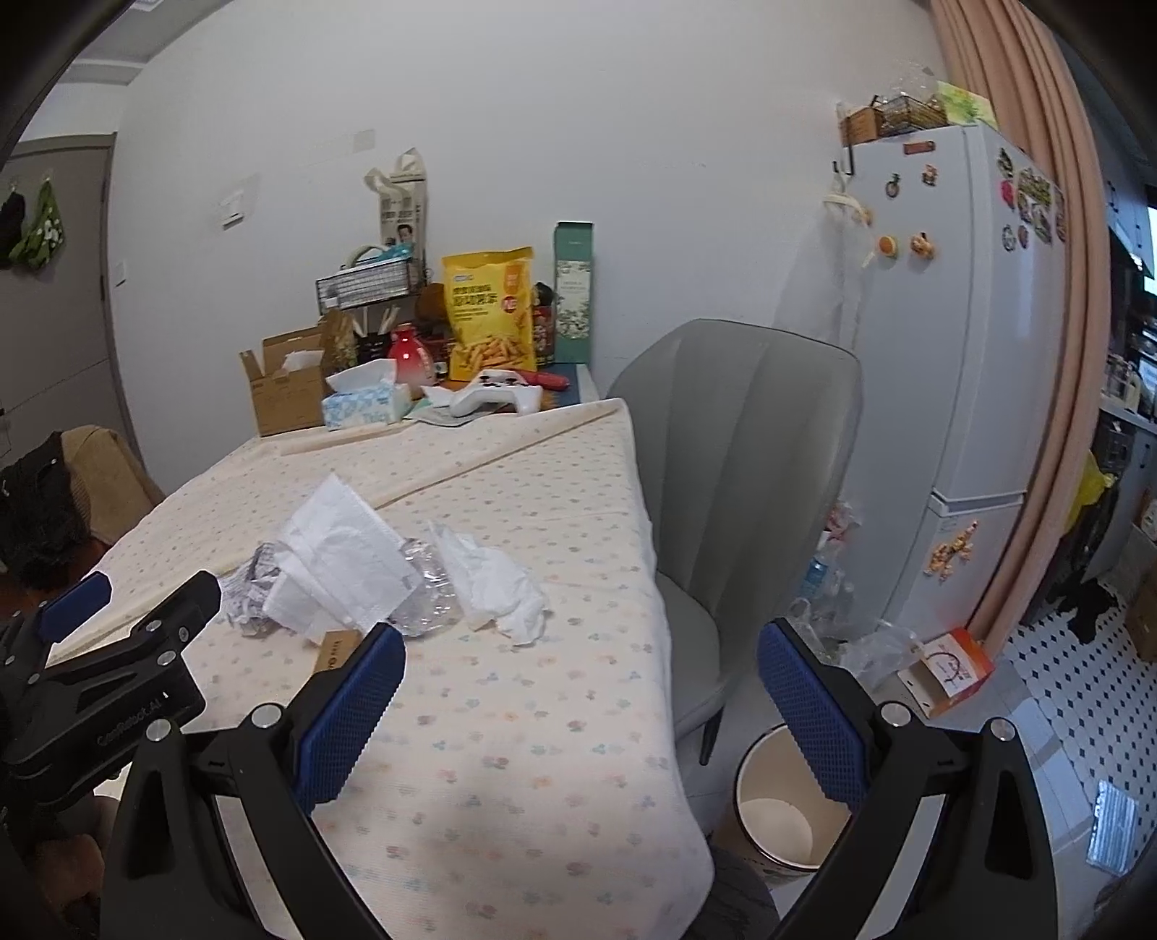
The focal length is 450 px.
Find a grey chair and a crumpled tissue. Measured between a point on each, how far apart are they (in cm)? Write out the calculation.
Grey chair: pixel (731, 463), depth ≈ 67.6 cm
Crumpled tissue: pixel (500, 586), depth ≈ 30.3 cm
Difference across the image ≈ 31.9 cm
Depth difference = 67.6 - 30.3 = 37.3 cm
Distance = √(difference across the image² + depth difference²) = √(31.9² + 37.3²) = 49.1 cm
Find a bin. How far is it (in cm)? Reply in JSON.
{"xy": [785, 818], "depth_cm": 56.4}
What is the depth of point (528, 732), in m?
0.227
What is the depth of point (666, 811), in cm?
18.4
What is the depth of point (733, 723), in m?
0.953
